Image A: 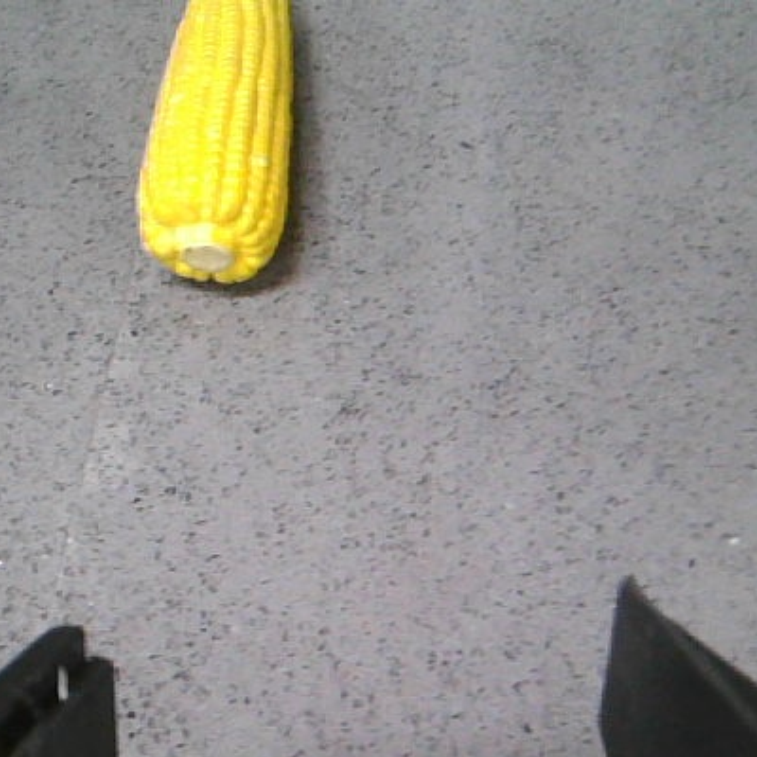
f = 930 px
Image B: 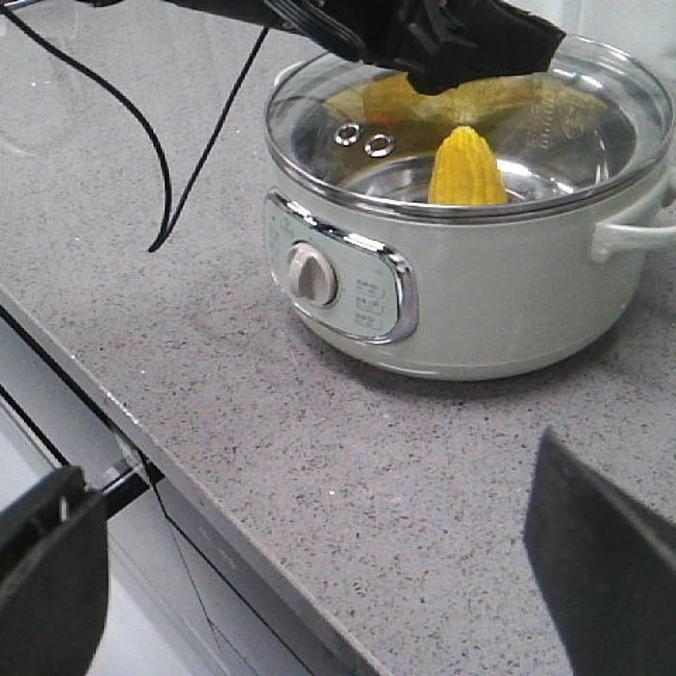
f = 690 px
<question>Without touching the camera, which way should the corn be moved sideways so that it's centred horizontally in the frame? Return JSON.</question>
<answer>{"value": "left"}</answer>
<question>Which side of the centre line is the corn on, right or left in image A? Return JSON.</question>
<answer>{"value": "left"}</answer>
